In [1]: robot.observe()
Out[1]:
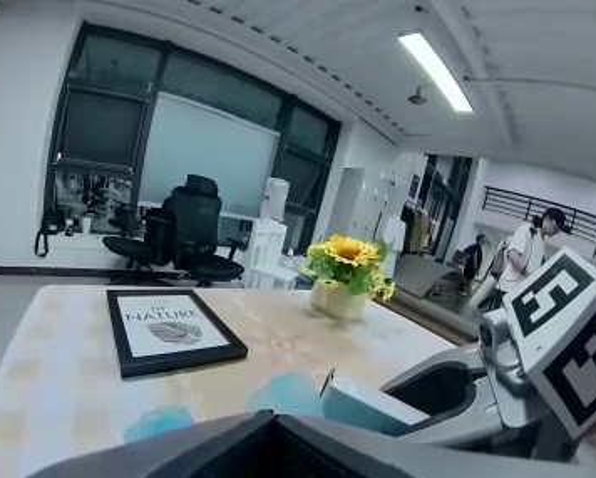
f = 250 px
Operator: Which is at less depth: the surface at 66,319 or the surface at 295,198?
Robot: the surface at 66,319
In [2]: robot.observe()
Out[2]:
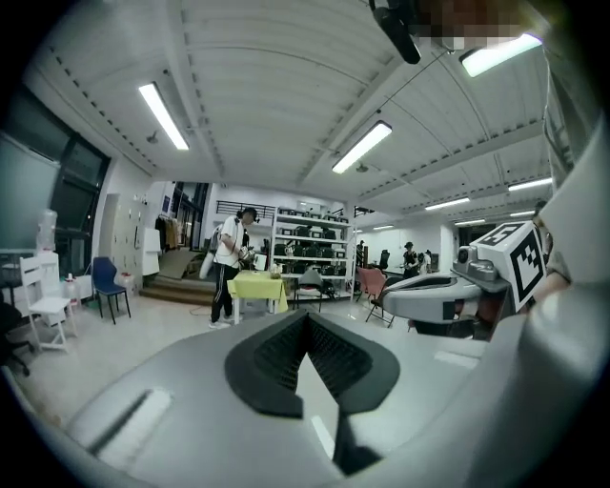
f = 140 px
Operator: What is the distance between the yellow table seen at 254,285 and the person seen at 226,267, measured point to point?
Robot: 55 cm
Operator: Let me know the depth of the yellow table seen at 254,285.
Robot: 168 cm
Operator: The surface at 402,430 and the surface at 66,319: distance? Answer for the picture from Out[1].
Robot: 39 cm
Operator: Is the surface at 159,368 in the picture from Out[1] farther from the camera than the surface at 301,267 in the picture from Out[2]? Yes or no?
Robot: no
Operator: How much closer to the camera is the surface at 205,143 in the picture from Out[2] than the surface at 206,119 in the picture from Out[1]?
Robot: 111 cm
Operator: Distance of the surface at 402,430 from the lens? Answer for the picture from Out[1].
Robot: 14 cm
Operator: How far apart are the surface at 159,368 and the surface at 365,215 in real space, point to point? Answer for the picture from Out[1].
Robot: 379 cm
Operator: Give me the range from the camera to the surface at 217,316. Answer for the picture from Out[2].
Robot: 176 cm
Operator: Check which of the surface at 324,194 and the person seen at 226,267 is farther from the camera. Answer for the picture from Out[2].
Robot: the surface at 324,194
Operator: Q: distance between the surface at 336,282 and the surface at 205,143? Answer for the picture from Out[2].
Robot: 427 cm
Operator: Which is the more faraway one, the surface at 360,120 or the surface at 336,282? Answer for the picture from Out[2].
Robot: the surface at 336,282
